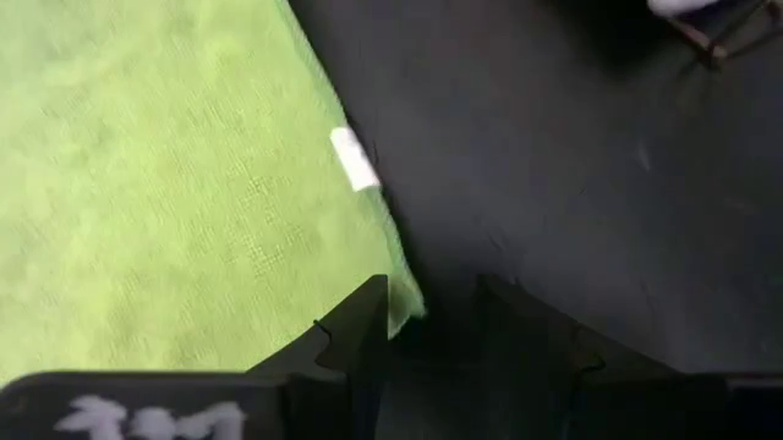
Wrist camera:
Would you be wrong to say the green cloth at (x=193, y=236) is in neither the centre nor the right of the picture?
no

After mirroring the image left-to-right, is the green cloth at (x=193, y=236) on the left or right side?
right

